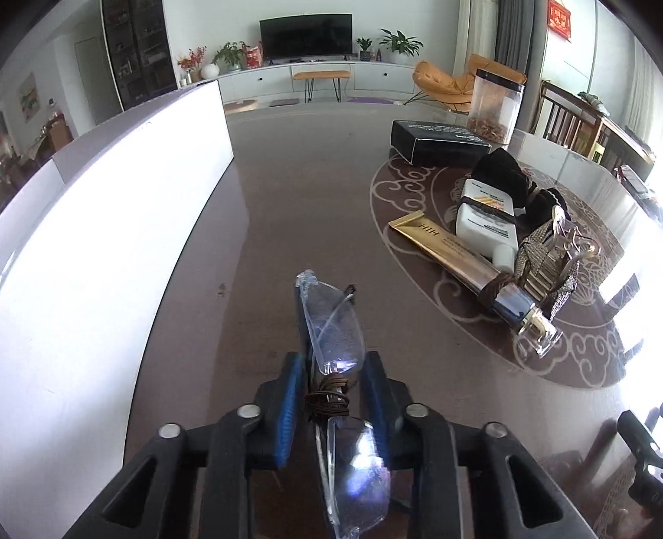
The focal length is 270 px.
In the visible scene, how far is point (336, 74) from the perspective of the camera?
1.926m

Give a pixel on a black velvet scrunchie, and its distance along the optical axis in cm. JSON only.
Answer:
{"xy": [504, 174], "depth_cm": 19.5}

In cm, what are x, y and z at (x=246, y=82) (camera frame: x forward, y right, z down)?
(211.1, -82.6, -189.3)

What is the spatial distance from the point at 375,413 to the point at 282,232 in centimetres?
14.5

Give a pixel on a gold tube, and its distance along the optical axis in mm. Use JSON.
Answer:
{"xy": [448, 248], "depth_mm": 167}

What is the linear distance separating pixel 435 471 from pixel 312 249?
15.1 cm

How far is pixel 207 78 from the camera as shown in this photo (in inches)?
81.13

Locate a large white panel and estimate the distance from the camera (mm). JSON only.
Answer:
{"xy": [119, 234], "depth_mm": 110}

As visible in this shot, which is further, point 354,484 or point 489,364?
point 489,364

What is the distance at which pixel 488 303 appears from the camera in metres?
0.134

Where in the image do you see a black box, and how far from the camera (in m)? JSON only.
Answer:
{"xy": [440, 141], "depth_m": 0.236}

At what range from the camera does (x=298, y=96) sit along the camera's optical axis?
224.7 centimetres

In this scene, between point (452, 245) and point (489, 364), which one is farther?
point (452, 245)

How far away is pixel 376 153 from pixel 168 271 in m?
0.238

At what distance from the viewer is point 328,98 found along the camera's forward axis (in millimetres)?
2243

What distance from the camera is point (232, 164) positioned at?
0.275 metres

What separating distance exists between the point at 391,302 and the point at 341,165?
0.548ft

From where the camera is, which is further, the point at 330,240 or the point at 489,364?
the point at 330,240

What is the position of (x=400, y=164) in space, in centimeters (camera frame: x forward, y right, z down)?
(26.2, 7.3, -11.2)

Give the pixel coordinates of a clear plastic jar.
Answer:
(496, 107)

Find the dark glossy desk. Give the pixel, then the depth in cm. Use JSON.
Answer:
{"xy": [301, 200], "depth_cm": 21.9}

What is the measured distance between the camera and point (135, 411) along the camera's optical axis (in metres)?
0.106

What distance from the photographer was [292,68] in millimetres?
2032
